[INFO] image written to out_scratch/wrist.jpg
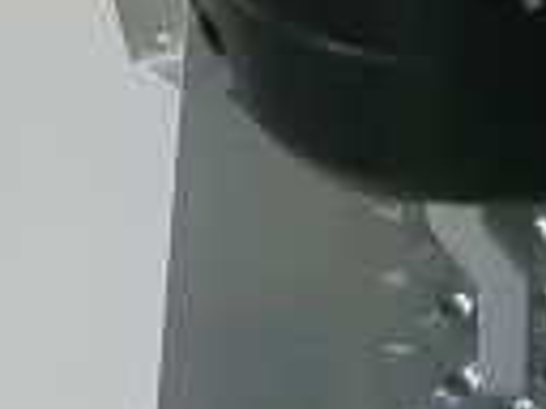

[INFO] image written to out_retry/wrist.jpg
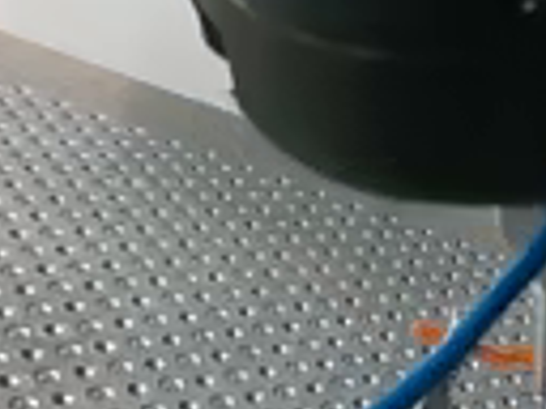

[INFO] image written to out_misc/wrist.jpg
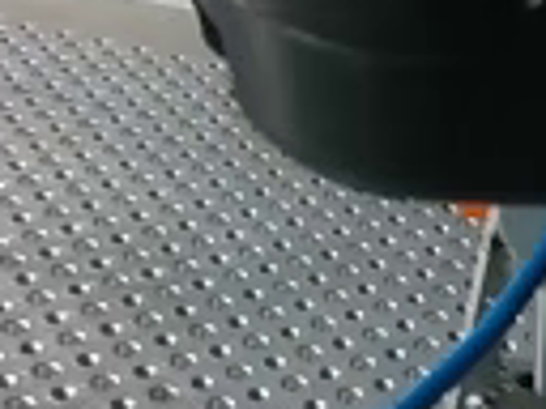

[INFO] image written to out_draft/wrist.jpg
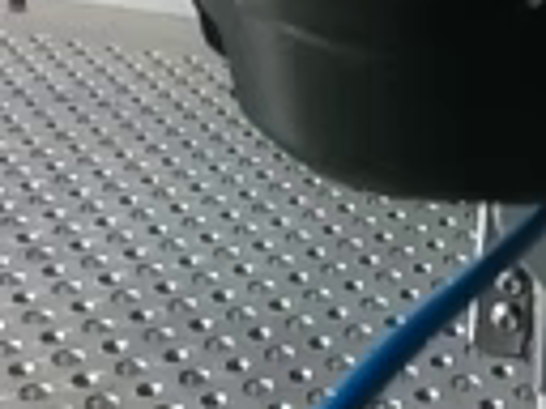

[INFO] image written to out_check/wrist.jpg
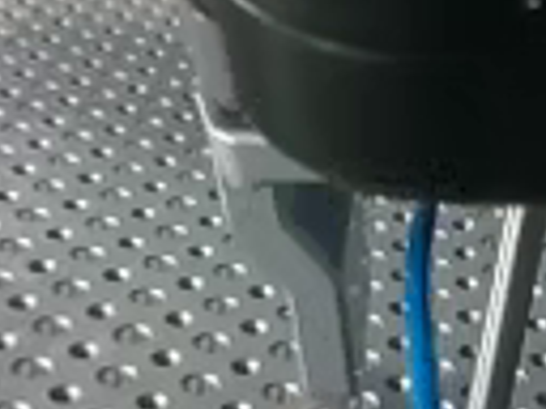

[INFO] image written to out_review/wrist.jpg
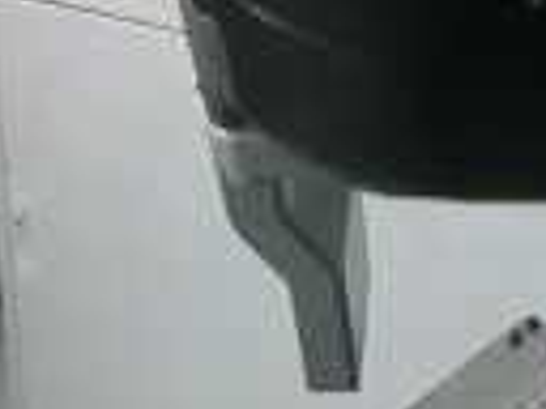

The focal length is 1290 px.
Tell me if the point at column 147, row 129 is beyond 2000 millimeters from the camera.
no

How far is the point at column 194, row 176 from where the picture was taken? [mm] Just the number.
1661

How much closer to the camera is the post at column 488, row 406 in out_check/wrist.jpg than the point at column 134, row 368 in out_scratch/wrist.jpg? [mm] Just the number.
68

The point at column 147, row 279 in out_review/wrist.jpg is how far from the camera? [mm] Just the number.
1754

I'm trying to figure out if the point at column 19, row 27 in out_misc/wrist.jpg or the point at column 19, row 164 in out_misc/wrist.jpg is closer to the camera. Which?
point at column 19, row 164 in out_misc/wrist.jpg

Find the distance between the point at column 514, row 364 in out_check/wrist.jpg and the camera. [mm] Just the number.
223

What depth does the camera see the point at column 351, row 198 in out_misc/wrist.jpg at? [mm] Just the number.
579

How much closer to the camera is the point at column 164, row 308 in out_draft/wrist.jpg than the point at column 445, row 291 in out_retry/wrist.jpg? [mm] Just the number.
189

